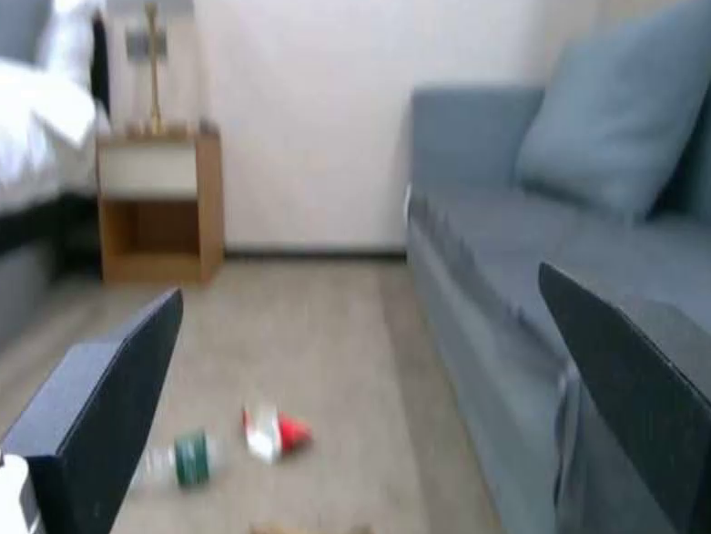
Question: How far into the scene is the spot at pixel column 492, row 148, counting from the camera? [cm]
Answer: 177.2 cm

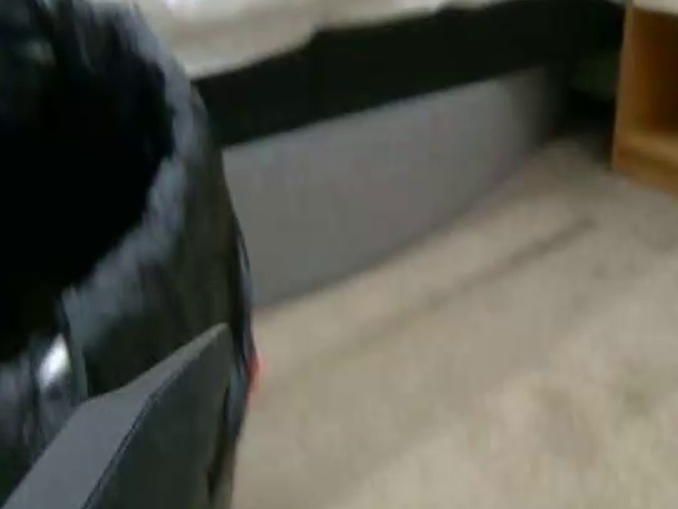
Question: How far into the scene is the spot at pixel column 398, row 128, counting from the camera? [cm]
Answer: 98.7 cm

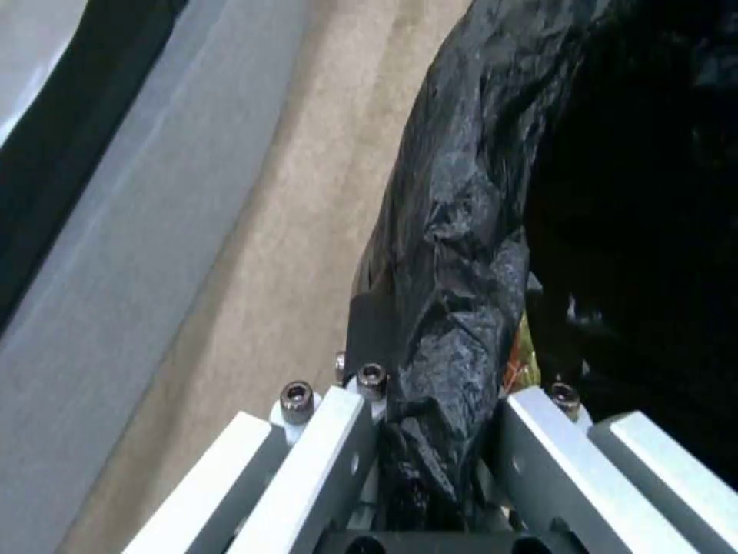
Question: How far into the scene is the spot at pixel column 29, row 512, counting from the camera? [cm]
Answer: 34.5 cm

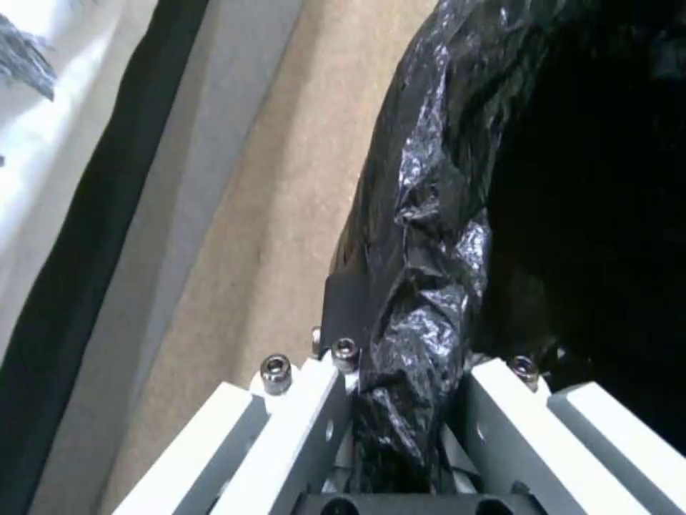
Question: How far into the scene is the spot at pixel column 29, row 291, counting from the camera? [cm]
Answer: 22.4 cm

